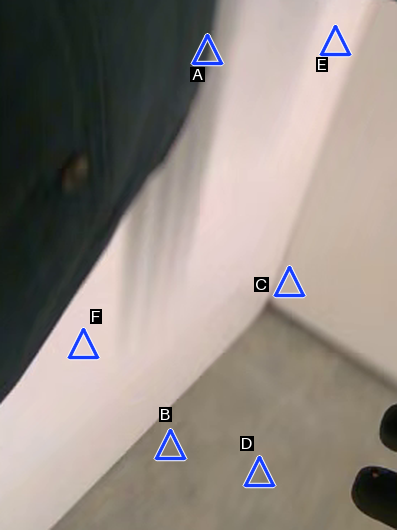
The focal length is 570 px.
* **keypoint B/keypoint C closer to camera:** keypoint B
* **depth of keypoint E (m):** 0.598
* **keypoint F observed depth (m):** 0.483
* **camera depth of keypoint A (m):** 0.402
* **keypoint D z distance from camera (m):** 0.764
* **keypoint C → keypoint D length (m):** 0.306
